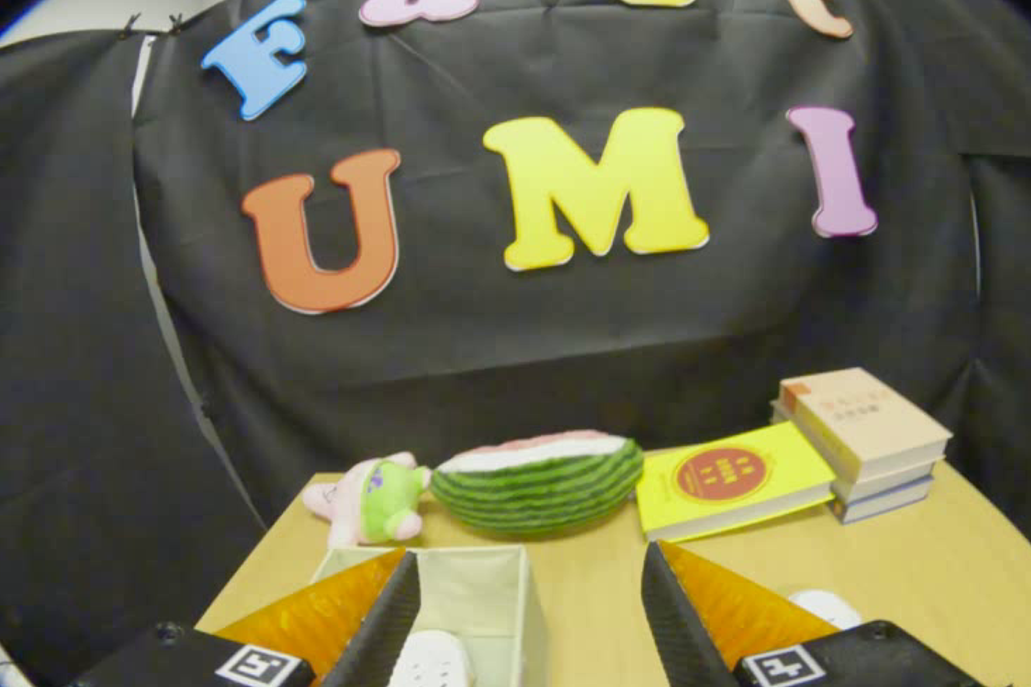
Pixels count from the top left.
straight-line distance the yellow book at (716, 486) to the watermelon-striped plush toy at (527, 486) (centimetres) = 26.1
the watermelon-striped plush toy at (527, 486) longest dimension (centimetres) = 27.6
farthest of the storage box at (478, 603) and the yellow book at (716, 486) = yellow book
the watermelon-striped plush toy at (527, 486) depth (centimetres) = 54.3
